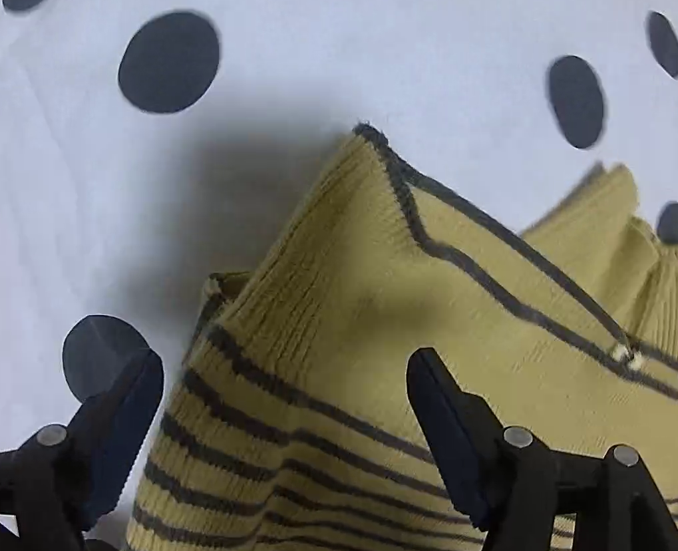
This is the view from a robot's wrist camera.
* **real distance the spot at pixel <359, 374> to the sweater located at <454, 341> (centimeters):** 5.1
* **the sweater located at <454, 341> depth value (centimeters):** 20.1
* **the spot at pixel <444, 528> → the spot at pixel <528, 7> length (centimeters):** 33.3
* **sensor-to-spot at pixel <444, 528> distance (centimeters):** 21.7
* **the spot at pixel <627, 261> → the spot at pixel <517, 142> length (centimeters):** 10.8
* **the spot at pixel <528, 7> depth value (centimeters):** 20.3
